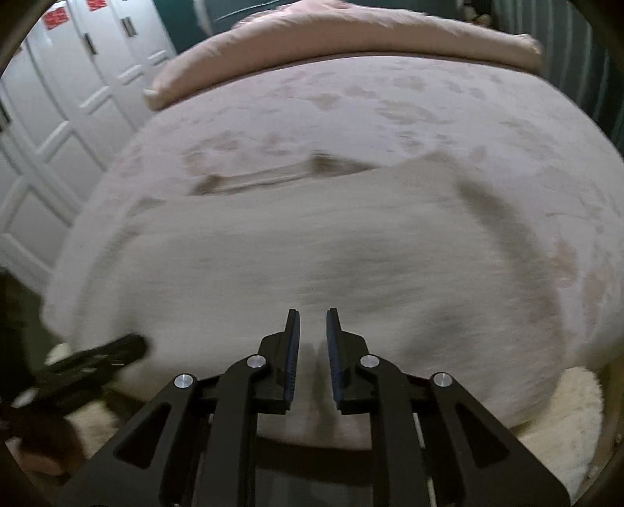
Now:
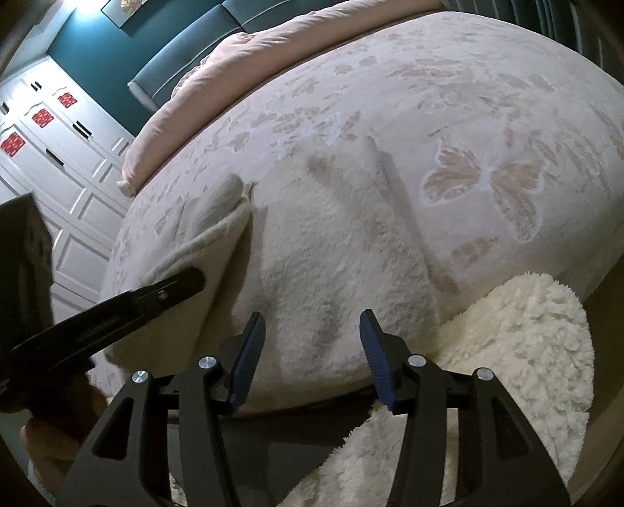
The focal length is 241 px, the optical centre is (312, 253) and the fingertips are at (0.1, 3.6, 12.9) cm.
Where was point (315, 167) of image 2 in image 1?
[472, 195]
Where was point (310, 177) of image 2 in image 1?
[463, 204]
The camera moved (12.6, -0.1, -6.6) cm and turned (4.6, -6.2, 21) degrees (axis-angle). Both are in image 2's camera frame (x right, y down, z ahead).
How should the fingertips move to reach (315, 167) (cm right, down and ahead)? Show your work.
In image 1: (472, 195)
Lens distortion: too large to triangulate
Depth ~ 22.1 cm
Right of the camera ~ 0.3 cm
Down from the camera ~ -8.2 cm
Offset = (right, down, depth) - fingertips = (0.3, -8.2, 22.1) - (0.1, 3.6, 12.9) = (0.2, -11.8, 9.2) cm
Between the fingers? no
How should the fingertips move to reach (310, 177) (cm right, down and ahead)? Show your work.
In image 1: (463, 204)
Lens distortion: too large to triangulate
Depth ~ 21.7 cm
Right of the camera ~ -0.1 cm
Down from the camera ~ -7.1 cm
Offset = (right, down, depth) - fingertips = (-0.1, -7.1, 21.7) - (0.1, 3.6, 12.9) = (-0.2, -10.7, 8.8) cm
Between the fingers? no
